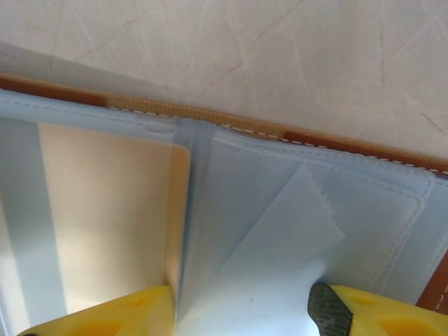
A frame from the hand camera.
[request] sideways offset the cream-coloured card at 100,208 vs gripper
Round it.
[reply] 0.04 m left.
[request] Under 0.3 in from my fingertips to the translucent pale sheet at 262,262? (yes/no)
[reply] No.
